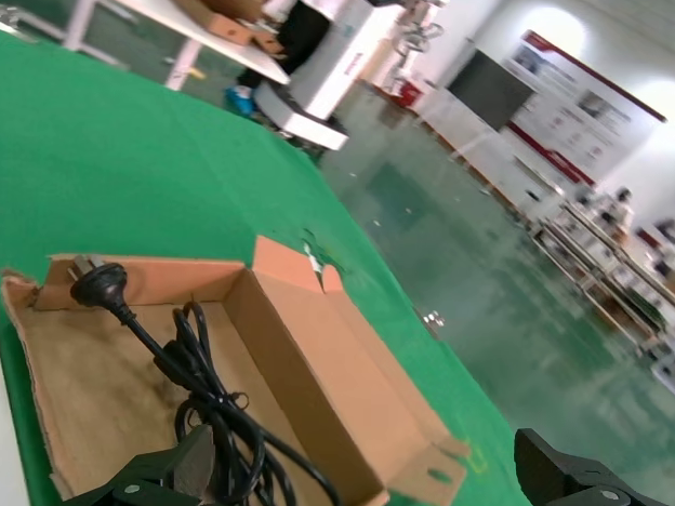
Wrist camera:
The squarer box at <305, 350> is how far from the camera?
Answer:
1.3 ft
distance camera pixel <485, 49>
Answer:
20.5 ft
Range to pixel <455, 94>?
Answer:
21.1 ft
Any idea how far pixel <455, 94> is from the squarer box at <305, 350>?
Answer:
22.3 ft
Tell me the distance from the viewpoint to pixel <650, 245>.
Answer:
17.5 ft
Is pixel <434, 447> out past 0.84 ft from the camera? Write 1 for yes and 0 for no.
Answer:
1
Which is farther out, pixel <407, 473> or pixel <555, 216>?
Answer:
pixel <555, 216>
